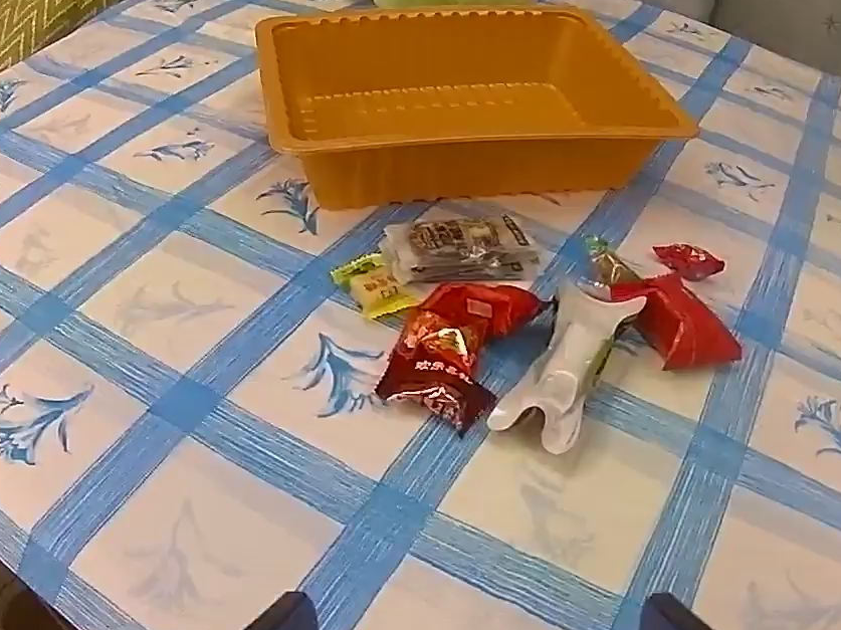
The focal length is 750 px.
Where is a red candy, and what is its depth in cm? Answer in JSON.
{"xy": [680, 257], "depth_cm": 44.6}
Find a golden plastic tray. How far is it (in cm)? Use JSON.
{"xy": [462, 98], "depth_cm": 56.8}
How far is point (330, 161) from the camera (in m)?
0.41
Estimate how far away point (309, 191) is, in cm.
46.9
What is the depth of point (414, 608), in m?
0.29
